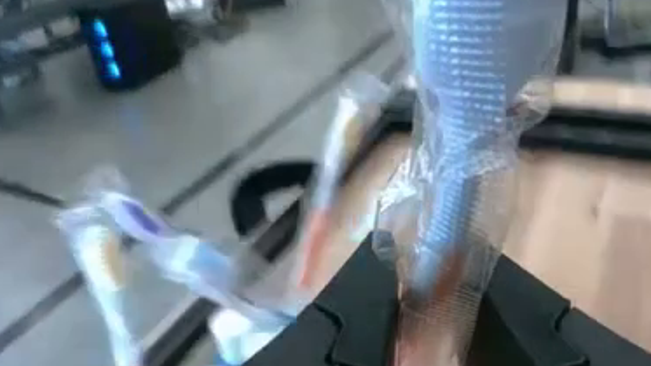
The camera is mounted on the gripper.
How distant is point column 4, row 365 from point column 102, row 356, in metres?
approximately 0.281 m

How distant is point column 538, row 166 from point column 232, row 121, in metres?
approximately 2.390 m

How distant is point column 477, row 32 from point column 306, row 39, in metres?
approximately 3.747 m

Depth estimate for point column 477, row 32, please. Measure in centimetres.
approximately 6.3 cm

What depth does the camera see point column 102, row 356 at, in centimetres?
approximately 160.8 cm

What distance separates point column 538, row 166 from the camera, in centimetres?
approximately 53.0 cm

